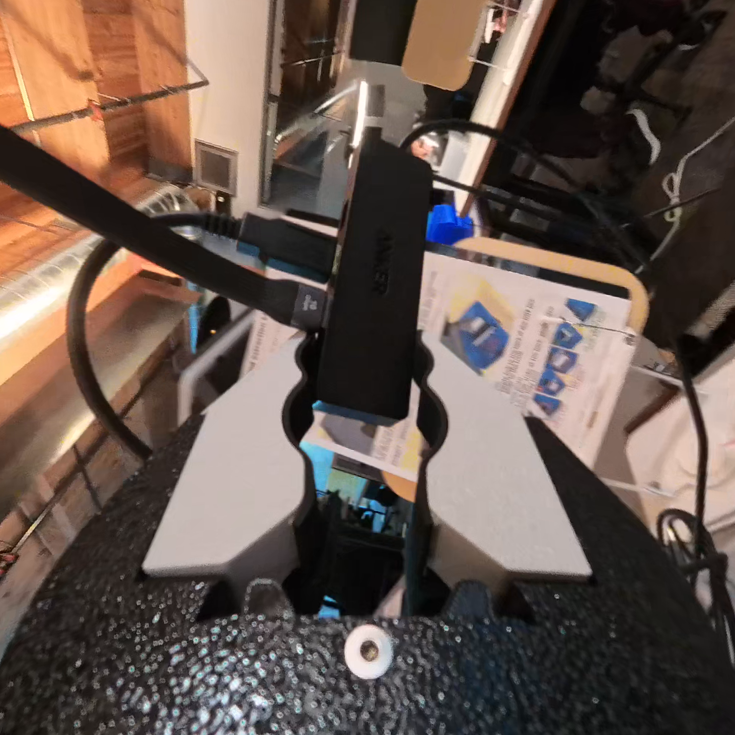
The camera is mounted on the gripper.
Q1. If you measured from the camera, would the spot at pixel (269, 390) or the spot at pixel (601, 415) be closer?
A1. spot at pixel (269, 390)

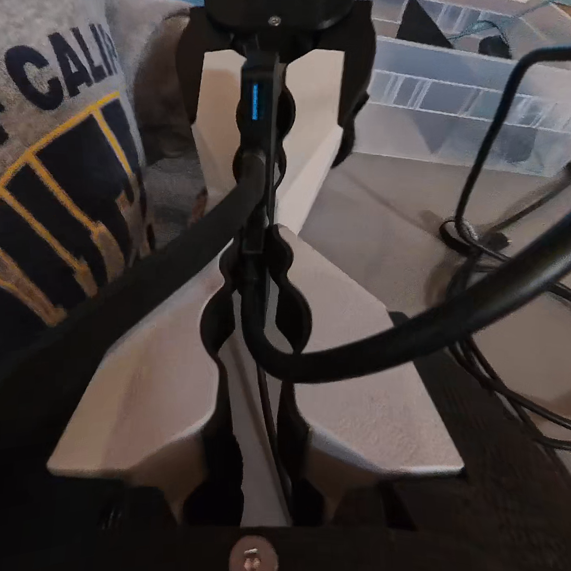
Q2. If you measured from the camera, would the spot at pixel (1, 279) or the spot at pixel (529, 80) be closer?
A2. spot at pixel (1, 279)

